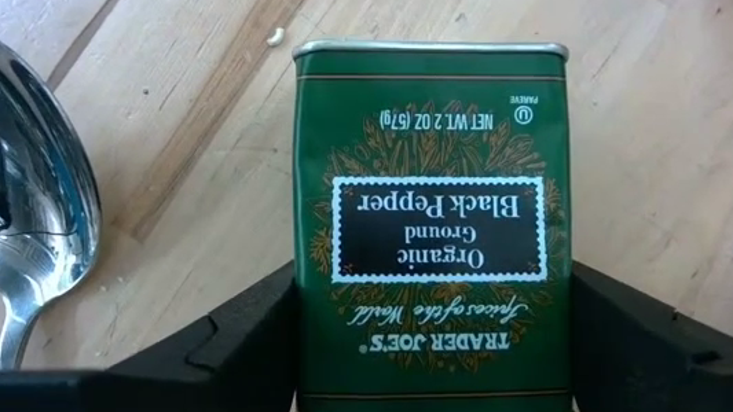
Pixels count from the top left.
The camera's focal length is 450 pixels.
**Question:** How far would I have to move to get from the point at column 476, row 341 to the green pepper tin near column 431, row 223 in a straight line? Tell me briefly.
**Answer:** 0.9 in

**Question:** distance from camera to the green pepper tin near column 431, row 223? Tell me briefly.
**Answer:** Estimated at 3.4 in.

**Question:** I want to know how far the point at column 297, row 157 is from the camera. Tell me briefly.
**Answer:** Approximately 3.5 in.

